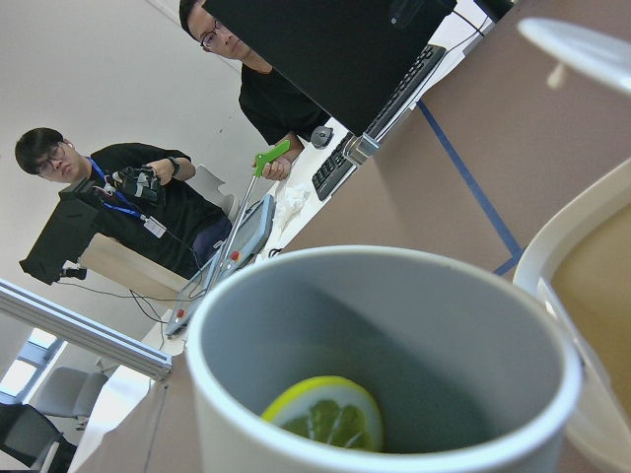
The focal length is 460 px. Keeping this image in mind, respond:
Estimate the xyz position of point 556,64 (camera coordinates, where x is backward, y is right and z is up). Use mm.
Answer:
(-496, 261, 186)

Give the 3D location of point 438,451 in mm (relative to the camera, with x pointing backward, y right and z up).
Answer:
(-143, 38, -68)

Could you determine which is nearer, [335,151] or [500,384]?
[500,384]

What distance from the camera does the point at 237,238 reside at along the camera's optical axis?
1.459 metres

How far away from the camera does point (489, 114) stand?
0.555m

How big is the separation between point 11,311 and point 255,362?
97.7 cm

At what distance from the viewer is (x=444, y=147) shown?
0.599m

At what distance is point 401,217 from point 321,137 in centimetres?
78.9

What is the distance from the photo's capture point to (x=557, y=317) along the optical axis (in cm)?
19.0

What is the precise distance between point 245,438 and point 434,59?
3.368 ft

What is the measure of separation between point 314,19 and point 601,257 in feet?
1.997

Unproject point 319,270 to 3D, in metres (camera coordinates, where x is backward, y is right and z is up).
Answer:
(-0.141, 0.001, -0.011)

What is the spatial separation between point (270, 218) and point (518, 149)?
3.095ft

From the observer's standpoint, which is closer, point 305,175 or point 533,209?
point 533,209

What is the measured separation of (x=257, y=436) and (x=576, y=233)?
0.604 feet

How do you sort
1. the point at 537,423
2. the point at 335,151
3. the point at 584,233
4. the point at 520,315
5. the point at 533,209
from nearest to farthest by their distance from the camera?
the point at 537,423 → the point at 520,315 → the point at 584,233 → the point at 533,209 → the point at 335,151

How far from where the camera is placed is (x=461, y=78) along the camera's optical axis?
0.660 m

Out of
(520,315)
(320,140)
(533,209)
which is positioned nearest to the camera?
(520,315)

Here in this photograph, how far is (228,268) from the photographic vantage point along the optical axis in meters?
1.380

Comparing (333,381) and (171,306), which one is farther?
(171,306)

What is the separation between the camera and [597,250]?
0.695ft

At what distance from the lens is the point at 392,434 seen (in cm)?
15.2

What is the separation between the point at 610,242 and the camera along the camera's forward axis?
21.1 cm
